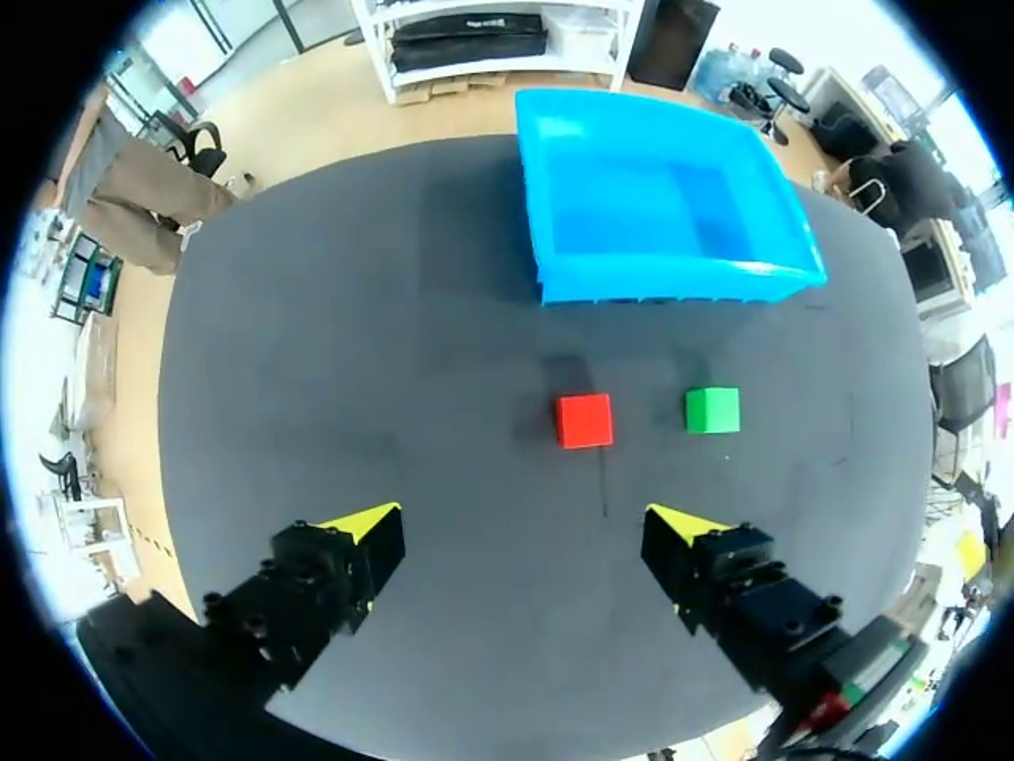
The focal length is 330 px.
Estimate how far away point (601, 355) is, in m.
0.224
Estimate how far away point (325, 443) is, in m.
0.212
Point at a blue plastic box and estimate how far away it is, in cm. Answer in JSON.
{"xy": [659, 198], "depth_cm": 23.8}
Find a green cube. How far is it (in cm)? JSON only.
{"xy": [713, 408], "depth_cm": 19.2}
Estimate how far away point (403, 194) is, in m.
0.242
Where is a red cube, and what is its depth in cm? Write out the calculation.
Pixel: (582, 416)
Edges: (582, 394), (586, 446)
Size in pixels = √((586 − 582)² + (446 − 394)²) = 52 px
Real size ≈ 3.1 cm
Distance from the camera = focal length × real size / size in pixels = 330 × 3.1 / 52 = 19.7 cm
